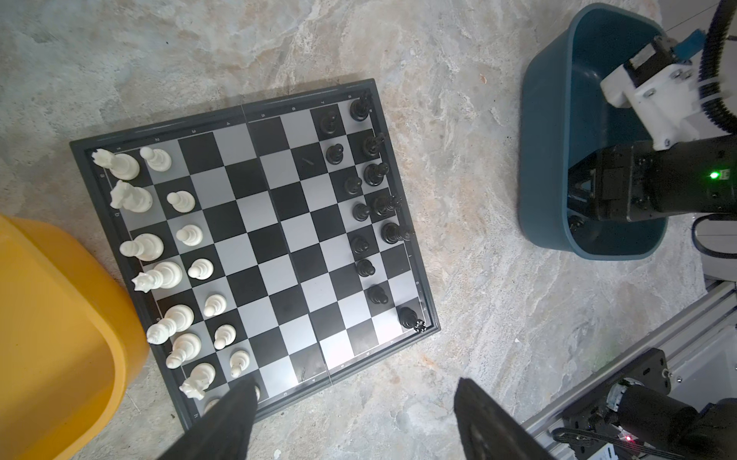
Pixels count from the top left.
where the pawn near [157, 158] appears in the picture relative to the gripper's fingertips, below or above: above
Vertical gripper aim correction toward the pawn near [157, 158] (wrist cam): up
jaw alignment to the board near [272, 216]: left 2.8in, up 0.3in
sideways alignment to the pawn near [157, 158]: left 5.7in
